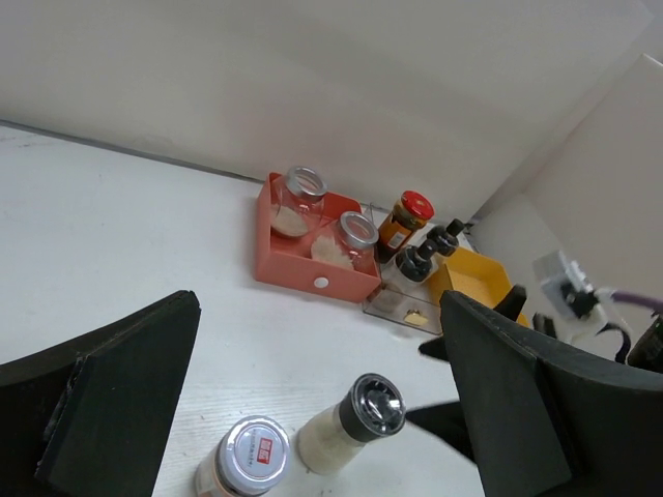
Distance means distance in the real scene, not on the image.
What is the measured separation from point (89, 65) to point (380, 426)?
58.2 centimetres

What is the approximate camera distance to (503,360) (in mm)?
97

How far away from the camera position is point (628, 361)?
0.300 meters

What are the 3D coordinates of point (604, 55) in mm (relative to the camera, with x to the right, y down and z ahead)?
(521, -384, 774)

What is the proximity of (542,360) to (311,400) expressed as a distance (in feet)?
1.505

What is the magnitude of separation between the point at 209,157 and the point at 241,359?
1.240 ft

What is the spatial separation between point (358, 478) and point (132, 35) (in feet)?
2.057

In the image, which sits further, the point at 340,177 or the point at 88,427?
the point at 340,177

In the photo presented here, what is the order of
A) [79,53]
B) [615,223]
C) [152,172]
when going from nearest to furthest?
[79,53] < [152,172] < [615,223]

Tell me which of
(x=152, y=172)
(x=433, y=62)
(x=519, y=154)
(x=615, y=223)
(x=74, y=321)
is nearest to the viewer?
(x=74, y=321)

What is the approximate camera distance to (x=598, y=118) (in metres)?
0.858

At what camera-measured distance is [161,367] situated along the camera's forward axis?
118mm

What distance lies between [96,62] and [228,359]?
0.435 m

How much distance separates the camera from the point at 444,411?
32.6 centimetres

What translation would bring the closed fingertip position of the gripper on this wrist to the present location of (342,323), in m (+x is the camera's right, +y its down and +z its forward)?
(0.018, 0.089, 0.467)

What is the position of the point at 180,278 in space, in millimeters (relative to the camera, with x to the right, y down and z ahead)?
(-201, 31, 529)

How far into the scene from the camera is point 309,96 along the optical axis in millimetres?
669

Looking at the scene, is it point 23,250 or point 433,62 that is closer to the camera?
point 23,250

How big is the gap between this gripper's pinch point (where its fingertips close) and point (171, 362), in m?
0.054

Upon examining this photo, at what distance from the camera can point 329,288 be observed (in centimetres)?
62.2

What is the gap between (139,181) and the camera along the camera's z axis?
1.975 feet

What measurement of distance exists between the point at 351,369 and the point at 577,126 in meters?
0.763

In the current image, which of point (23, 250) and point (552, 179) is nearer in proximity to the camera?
point (23, 250)

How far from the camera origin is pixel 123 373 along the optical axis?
0.319 ft

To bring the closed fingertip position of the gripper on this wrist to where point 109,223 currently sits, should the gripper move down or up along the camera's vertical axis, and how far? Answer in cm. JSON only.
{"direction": "up", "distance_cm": 5.7}

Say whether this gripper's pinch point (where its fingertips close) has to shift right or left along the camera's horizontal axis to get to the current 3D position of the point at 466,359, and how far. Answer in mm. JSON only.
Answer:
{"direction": "right", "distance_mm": 46}

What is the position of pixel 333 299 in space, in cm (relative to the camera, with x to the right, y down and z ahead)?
(-0.2, 7.1, 64.0)
